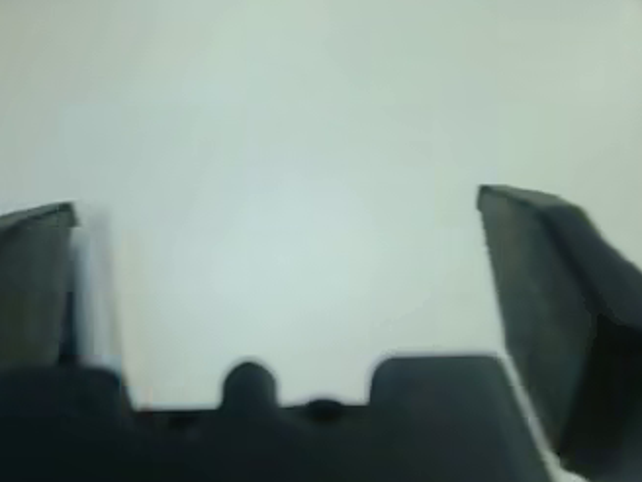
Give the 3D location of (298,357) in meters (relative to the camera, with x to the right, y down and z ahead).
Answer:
(-0.010, 0.052, 0.263)

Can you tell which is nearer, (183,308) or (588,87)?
(183,308)

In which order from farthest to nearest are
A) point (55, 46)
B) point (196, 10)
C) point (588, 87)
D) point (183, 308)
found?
point (588, 87)
point (196, 10)
point (55, 46)
point (183, 308)

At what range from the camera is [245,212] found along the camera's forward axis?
29.0 cm

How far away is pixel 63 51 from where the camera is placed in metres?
0.301

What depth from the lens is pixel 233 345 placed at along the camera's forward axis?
253 millimetres

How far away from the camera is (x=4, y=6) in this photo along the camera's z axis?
0.991ft

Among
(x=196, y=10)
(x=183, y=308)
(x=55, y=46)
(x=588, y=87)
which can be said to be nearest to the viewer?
(x=183, y=308)

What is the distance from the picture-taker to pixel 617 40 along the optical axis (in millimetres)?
491

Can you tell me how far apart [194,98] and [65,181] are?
0.287ft

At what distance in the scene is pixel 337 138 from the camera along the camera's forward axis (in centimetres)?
33.5

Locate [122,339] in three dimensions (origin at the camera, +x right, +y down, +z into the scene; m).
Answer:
(-0.084, 0.042, 0.239)

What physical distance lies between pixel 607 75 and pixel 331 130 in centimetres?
24.9

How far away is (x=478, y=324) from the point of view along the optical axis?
0.304m

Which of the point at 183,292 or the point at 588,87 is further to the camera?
the point at 588,87

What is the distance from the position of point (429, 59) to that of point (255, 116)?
143 millimetres

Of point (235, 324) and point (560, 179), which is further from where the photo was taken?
point (560, 179)

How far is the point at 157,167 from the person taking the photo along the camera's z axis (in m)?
0.286

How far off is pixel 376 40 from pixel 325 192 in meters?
0.137

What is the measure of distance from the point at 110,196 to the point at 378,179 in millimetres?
147

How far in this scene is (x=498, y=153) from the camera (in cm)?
37.4

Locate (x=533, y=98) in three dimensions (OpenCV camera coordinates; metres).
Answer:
(0.145, -0.098, 0.413)

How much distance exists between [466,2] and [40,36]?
307mm
